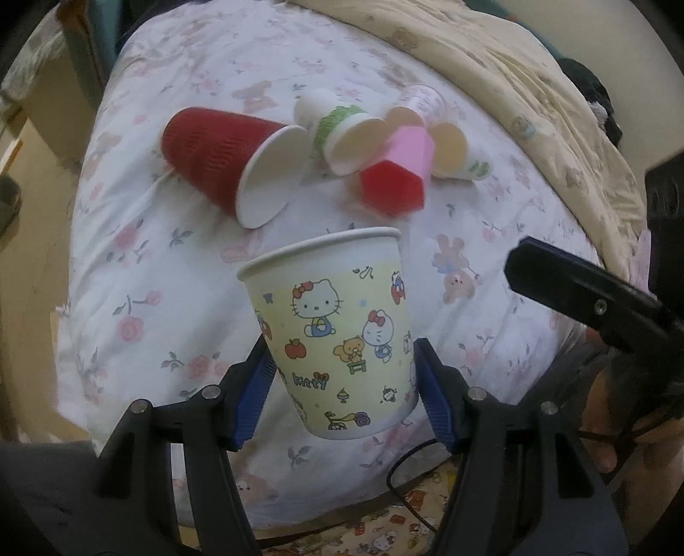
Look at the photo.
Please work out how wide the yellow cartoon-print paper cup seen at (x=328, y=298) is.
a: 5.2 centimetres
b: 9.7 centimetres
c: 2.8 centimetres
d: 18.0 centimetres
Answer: a
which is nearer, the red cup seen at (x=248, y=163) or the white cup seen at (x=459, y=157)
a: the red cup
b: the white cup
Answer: a
